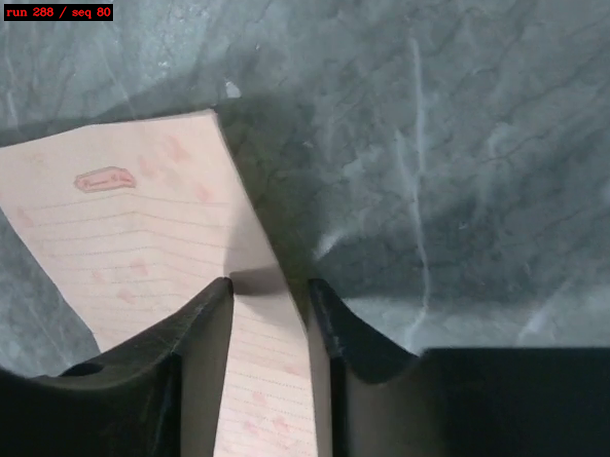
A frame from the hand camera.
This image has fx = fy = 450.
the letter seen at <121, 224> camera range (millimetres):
173
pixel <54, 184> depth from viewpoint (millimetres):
176
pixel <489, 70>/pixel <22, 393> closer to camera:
pixel <22, 393>
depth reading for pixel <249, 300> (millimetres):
165
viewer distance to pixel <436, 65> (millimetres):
104
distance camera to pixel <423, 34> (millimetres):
102
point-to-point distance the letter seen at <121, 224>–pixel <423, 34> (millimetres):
129
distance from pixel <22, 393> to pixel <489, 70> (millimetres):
104
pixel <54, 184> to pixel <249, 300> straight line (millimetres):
93
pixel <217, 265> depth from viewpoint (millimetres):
162
